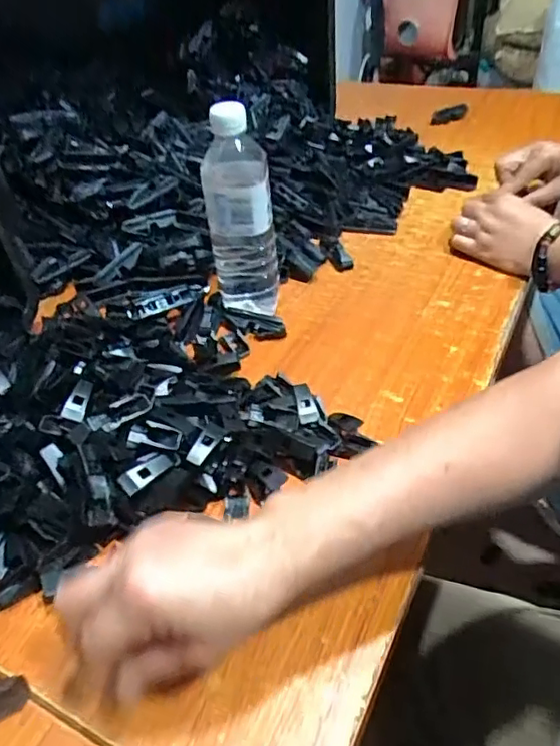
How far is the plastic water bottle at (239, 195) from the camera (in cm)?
58.2
